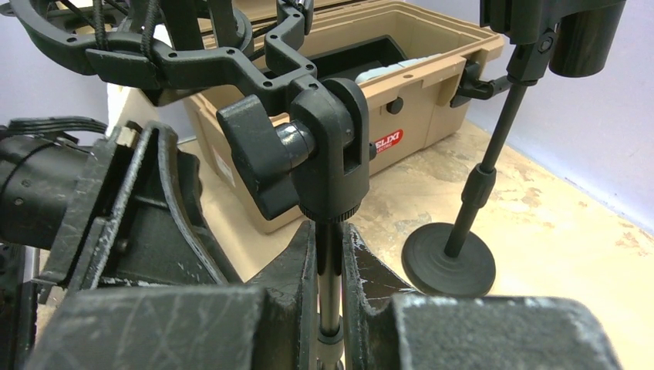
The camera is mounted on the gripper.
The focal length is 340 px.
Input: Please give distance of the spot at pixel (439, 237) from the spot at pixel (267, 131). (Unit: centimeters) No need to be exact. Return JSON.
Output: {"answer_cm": 37}
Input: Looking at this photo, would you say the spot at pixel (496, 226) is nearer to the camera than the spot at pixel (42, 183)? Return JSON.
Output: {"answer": false}
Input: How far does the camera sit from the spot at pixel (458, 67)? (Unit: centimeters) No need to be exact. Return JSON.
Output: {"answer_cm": 43}
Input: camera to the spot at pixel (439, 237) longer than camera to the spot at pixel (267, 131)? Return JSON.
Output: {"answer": true}
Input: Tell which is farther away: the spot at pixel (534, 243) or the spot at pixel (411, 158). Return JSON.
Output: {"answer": "spot at pixel (411, 158)"}
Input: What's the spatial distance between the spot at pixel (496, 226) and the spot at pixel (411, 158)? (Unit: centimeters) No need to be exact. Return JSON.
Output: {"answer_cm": 17}
